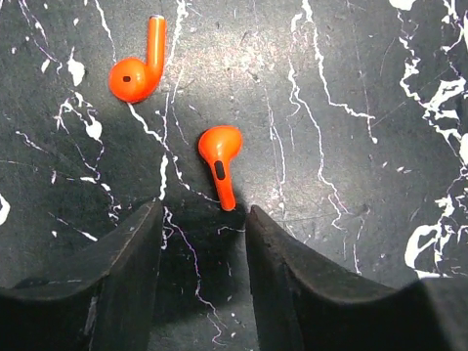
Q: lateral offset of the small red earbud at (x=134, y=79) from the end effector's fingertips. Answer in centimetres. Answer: left by 2.3cm
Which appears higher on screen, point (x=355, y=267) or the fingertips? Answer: the fingertips
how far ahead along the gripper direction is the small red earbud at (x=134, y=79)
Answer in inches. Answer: 1.0in
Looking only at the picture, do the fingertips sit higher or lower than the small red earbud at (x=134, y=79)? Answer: lower
